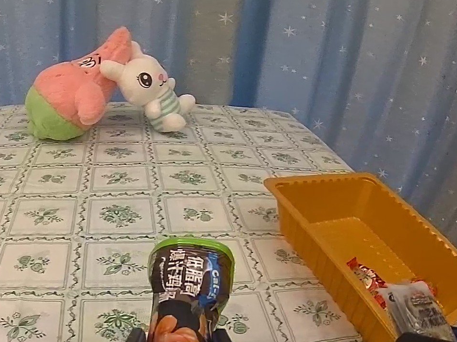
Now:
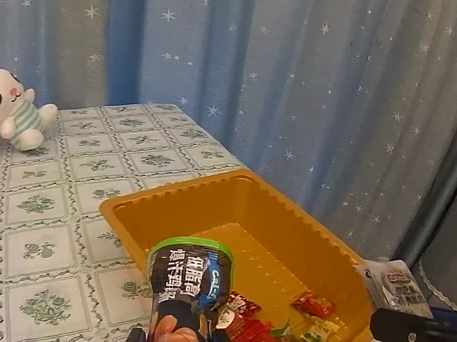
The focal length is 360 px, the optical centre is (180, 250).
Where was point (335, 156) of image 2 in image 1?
[420, 180]
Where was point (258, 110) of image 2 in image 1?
[359, 129]
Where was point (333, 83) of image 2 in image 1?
[427, 111]
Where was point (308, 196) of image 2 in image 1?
hidden
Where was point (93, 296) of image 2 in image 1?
[252, 256]
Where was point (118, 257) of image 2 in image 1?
[268, 229]
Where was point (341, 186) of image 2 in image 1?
[422, 209]
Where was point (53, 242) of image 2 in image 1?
[210, 209]
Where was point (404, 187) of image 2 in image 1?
out of view
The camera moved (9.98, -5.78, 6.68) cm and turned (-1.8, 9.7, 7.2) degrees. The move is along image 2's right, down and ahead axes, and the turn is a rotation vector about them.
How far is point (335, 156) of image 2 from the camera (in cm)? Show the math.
In image 1: (420, 180)
Lens distortion: too large to triangulate
Depth: about 104.8 cm
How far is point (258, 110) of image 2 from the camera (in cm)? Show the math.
In image 1: (359, 129)
Lens distortion: too large to triangulate
Depth: about 87.7 cm
